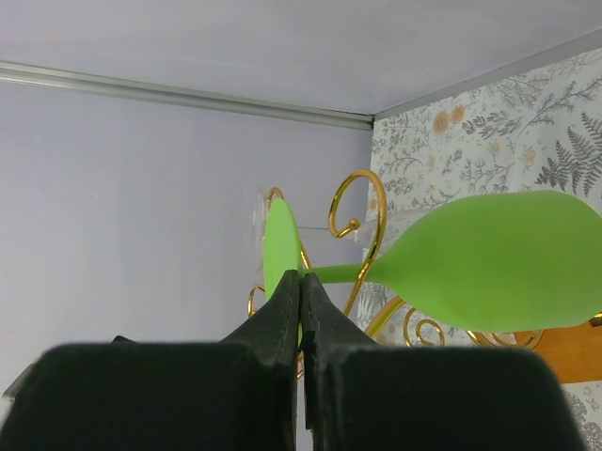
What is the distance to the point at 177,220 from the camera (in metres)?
0.79

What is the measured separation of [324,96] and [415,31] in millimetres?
320

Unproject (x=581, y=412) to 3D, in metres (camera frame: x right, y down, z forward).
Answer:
(0.295, 0.194, 0.387)

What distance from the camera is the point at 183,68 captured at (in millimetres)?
606

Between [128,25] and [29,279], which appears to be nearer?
[128,25]

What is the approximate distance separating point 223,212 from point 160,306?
9.77 inches

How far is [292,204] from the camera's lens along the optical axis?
86.8cm

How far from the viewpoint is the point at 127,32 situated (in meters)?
0.48

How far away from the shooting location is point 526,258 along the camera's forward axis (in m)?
0.17

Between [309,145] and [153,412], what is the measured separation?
861mm

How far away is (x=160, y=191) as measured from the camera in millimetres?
776

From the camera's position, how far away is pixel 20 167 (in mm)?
694

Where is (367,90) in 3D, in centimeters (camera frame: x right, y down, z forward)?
(11.4, -25.2, 66.5)

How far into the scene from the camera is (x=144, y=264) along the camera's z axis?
2.573 ft

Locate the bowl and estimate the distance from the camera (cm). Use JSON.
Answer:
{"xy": [489, 263], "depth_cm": 17.0}

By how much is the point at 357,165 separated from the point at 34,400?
906mm

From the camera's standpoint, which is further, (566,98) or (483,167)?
(483,167)

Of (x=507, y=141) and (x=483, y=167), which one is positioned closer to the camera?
(x=507, y=141)
